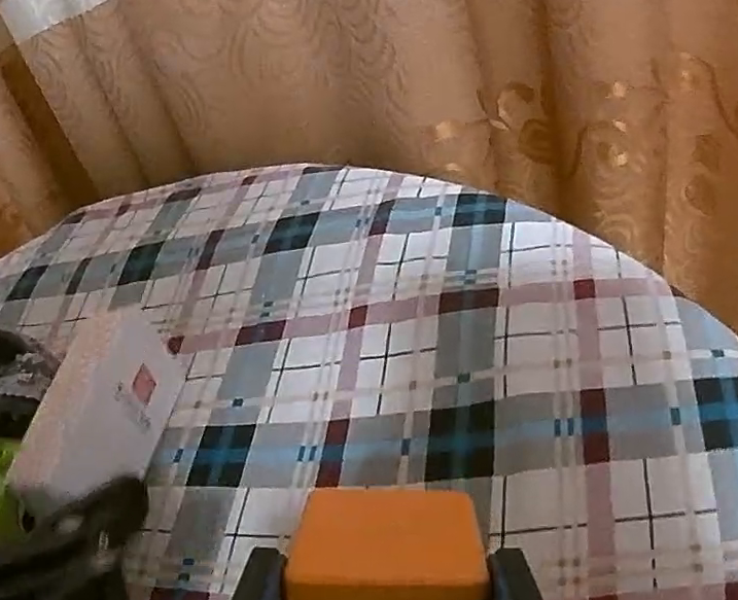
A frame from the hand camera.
[request] 50 centimetres — is the point at [281, 57] closer than that to the camera?
[reply] Yes
[request] Could you estimate how far the point at [302, 251] is from the camera?
[reply] 26.4 centimetres
[request] Depth of the point at [50, 199] from the viewer?
[reply] 43.4 centimetres
[request] Is the point at [316, 274] nearer the camera than the point at [643, 515], or is it the reverse?
[reply] The point at [643, 515]
[request] What distance separates the point at [691, 551] from the camera?
[reply] 13.3 centimetres
[request] what depth is the point at [195, 91] at
[reply] 34.2 centimetres
